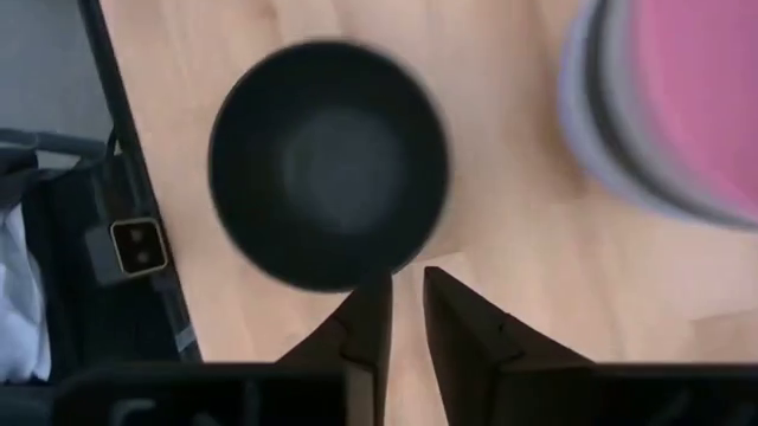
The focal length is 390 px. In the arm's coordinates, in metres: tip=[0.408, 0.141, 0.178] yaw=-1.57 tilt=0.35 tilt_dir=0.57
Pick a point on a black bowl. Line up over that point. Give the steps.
Black bowl: pixel (327, 166)
Where the gripper would land: (432, 235)
Error right in the picture ≈ -0.079 m
Error up in the picture ≈ 0.042 m
Picture right, in the arm's axes = (cos(yaw), sin(yaw)) = (cos(-1.57), sin(-1.57)) = (0.001, -1.000)
Picture up, in the arm's axes = (-sin(yaw), cos(yaw)) = (1.000, 0.001)
Move = error right × picture right + error up × picture up = -0.079 × (0.001, -1.000) + 0.042 × (1.000, 0.001) = (0.042, 0.079) m
Goal = tip + move = (0.408, 0.141) + (0.042, 0.079) = (0.450, 0.220) m
Length of the move = √(0.042² + 0.079²) = 0.089 m
Lined up already (within 0.02 m)? 0.089 ≥ 0.02, so no
